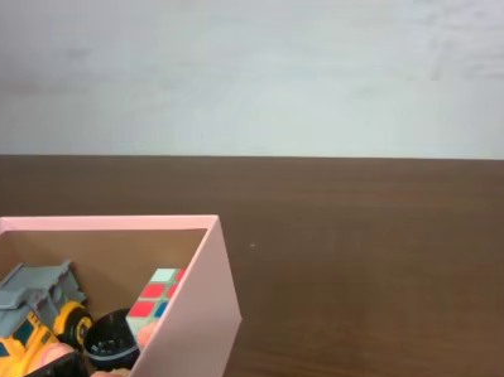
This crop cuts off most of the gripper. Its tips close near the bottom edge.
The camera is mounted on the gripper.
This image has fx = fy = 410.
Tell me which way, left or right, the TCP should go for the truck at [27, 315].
The truck at [27, 315] is positioned to the gripper's left.

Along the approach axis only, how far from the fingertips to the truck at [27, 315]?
To be level with the truck at [27, 315], the gripper must still advance 15.7 centimeters.

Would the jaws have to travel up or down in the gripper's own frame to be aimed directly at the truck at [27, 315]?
In the gripper's frame, the vertical direction toward the truck at [27, 315] is down.

